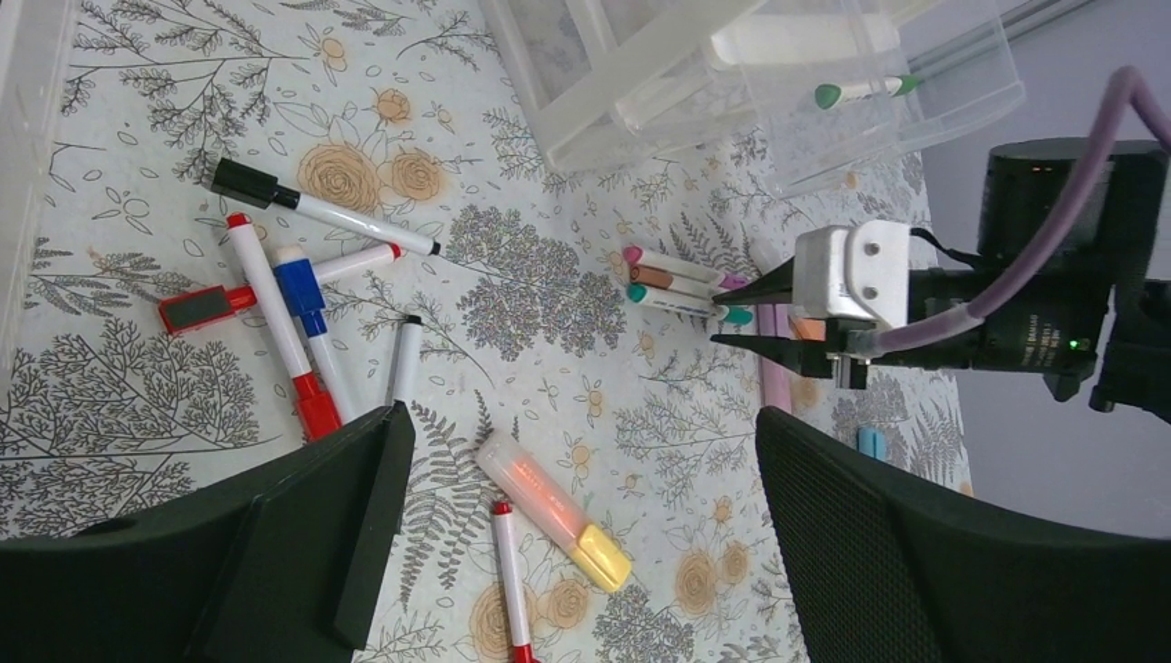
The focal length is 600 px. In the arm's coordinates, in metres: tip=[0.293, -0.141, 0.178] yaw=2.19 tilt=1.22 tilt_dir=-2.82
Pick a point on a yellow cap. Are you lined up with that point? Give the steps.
Yellow cap: pixel (595, 555)
Going straight down, the gripper lands at: (359, 446)
Offset right in the picture ≈ 0.129 m
Offset up in the picture ≈ -0.055 m
Picture right, in the arm's axes = (cos(yaw), sin(yaw)) = (cos(2.19), sin(2.19)) = (-0.580, 0.814)
Picture up, in the arm's axes = (-sin(yaw), cos(yaw)) = (-0.814, -0.580)
Move = offset right × picture right + offset up × picture up = 0.129 × (-0.580, 0.814) + (-0.055) × (-0.814, -0.580) = (-0.030, 0.137) m
Goal = tip + move = (0.293, -0.141) + (-0.030, 0.137) = (0.263, -0.004) m
Length of the move = √((-0.030)² + 0.137²) = 0.140 m
Lined up (within 0.02 m)? 0.140 ≥ 0.02, so no
